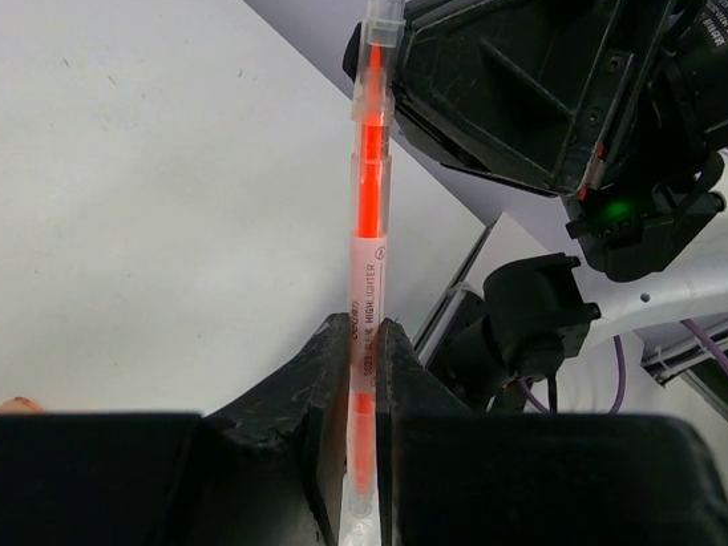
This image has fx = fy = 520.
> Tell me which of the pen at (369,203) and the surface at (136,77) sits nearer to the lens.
Looks like the pen at (369,203).
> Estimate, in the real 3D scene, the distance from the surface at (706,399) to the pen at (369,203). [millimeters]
roughly 816 mm
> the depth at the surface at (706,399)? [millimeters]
Looks like 739 mm.
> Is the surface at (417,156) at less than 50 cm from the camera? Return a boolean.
false
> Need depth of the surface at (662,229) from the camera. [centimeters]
Maybe 26.7 cm.
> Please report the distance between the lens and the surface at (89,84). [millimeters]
Around 470 mm.
